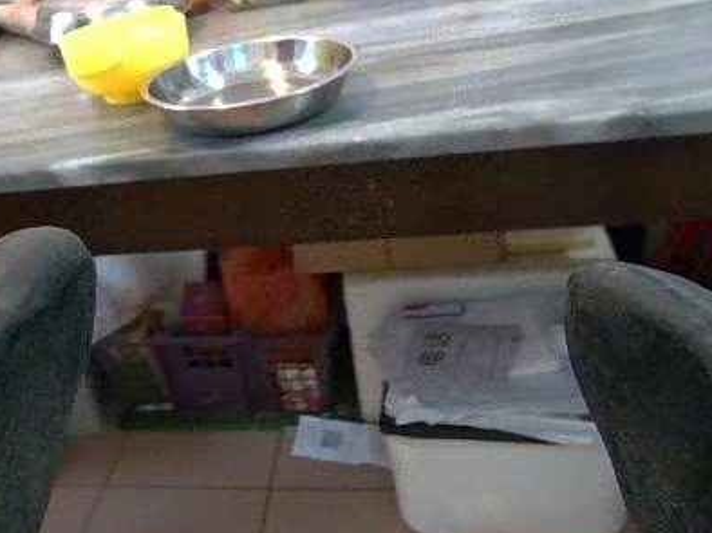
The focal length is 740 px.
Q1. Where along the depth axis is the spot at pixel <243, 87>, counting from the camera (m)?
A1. 0.577 metres

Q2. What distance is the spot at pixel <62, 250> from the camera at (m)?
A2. 0.089 metres

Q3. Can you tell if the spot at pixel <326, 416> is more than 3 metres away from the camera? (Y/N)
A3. N

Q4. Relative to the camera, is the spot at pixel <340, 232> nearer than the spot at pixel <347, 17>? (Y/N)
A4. Y

